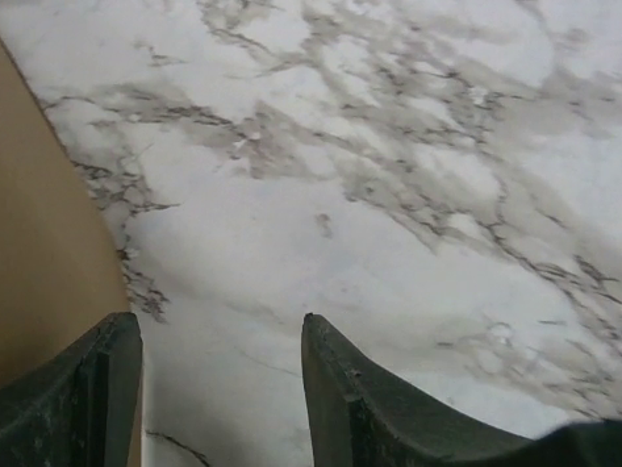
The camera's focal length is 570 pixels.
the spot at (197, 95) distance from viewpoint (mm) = 297
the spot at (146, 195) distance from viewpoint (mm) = 269
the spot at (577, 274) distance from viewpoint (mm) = 247
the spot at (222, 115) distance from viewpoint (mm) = 291
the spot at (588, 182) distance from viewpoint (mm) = 268
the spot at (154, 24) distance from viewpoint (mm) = 323
